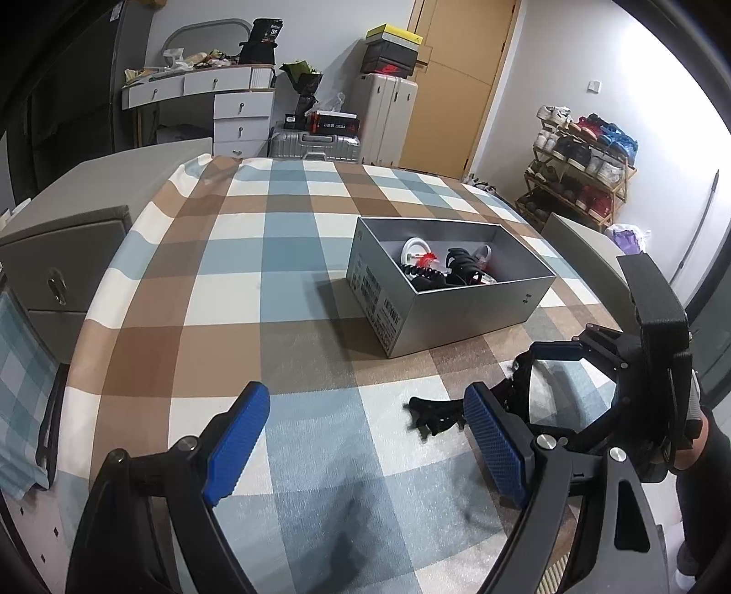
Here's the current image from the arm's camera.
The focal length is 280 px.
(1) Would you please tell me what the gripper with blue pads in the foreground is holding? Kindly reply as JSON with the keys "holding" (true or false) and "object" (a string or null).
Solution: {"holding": false, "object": null}
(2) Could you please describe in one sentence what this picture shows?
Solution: A gripper with blue pads reaches over a surface covered in a brown, blue and white checked cloth, where an open grey box with small items inside sits near a second, black gripper, with shoes on a rack, suitcases and a white desk in the background.
(3) Tell me how far it is between the silver box at (456, 315) and the shoe rack at (580, 168).
Solution: 159.5 cm
(4) In this picture, how far from the camera is the shoe rack at (580, 168)?
Solution: 104.6 cm
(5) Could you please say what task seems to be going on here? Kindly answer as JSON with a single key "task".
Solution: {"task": "sorting small items, such as cables, into or out of an open box"}
